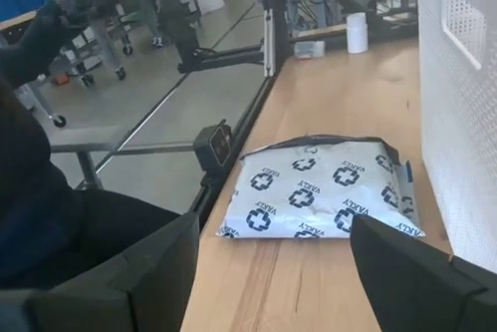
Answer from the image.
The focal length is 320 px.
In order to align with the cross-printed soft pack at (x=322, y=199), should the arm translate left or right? Right.
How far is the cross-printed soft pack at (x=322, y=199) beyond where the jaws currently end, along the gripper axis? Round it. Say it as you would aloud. Eighteen centimetres.
